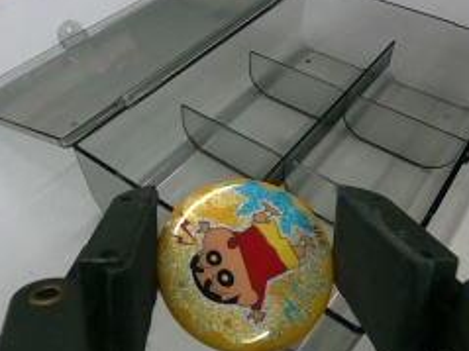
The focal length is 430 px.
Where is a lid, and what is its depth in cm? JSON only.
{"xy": [114, 59], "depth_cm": 28.0}
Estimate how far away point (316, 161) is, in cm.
21.4
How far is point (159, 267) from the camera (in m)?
0.09
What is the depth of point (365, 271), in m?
0.08
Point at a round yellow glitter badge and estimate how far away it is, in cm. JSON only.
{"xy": [244, 259], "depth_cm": 8.8}
